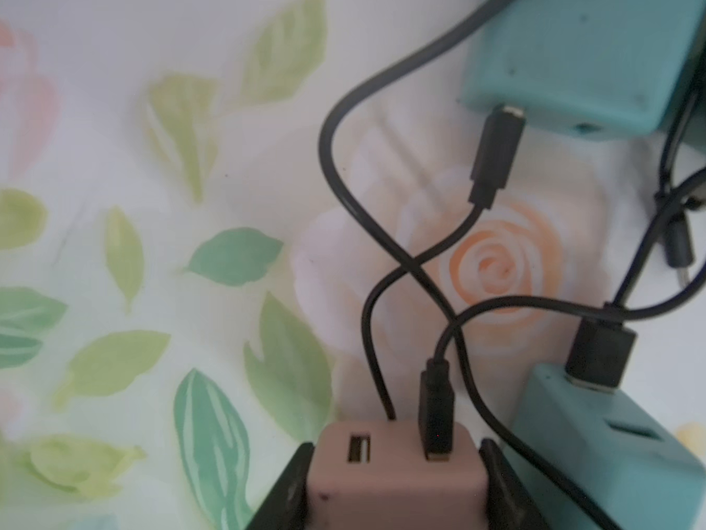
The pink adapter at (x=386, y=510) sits 7.3 cm from the camera.
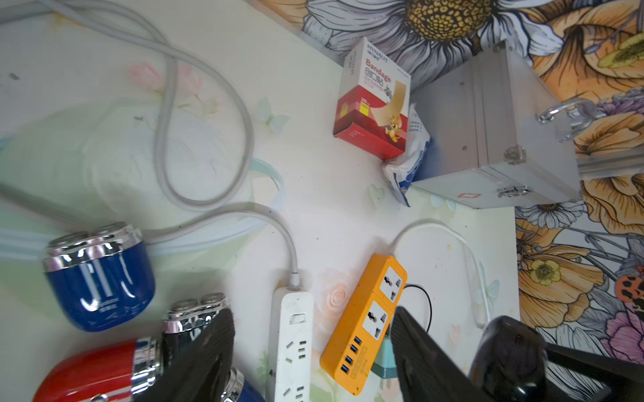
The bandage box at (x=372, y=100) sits 31.9 cm from the camera.
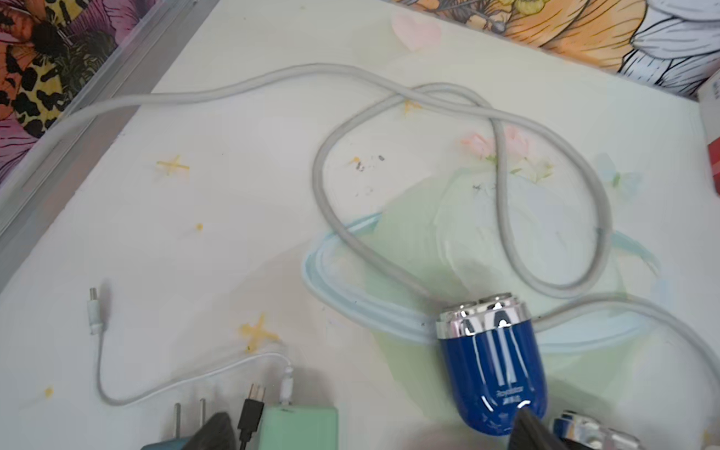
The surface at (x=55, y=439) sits 20.1 cm from the camera.
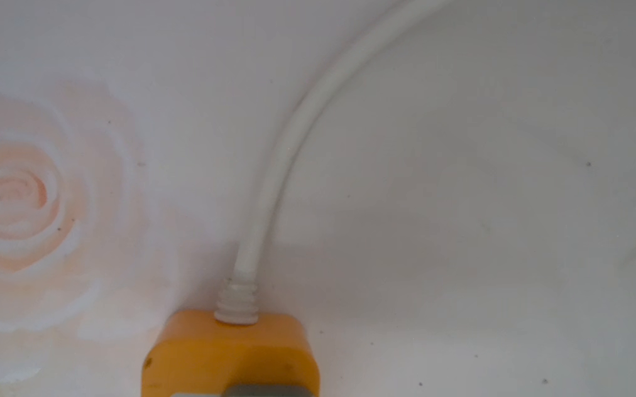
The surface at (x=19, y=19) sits 13.2 cm from the camera.
